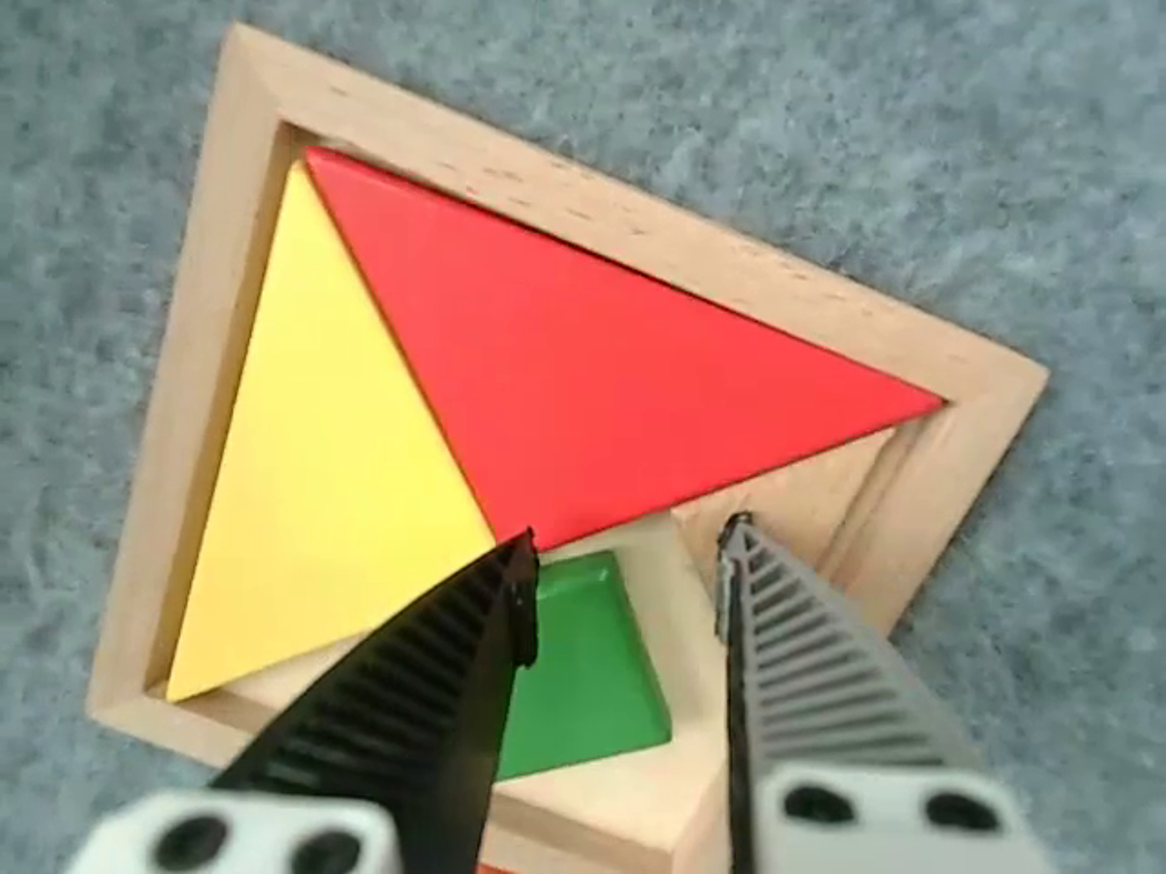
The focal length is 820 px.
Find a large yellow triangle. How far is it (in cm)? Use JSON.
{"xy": [328, 474], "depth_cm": 12.8}
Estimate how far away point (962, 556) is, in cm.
13.4
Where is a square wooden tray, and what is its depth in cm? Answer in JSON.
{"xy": [950, 392], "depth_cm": 11.6}
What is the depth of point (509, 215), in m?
0.113
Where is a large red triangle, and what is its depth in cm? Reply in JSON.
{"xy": [602, 385], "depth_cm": 11.9}
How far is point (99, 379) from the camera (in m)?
0.137
